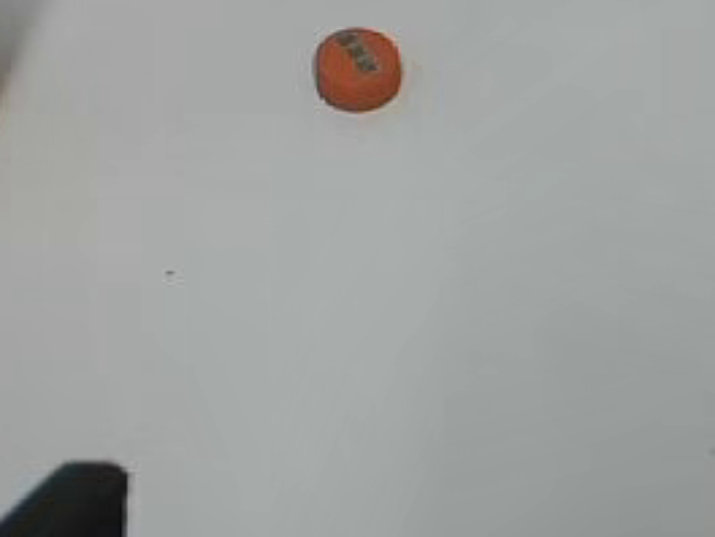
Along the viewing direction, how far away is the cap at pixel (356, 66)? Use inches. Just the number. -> 18
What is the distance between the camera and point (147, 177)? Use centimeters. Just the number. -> 44
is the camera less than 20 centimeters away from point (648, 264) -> no
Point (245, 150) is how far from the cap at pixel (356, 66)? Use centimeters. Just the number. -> 5
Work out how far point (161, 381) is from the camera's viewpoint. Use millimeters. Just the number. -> 393
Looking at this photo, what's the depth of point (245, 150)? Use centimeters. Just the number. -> 45
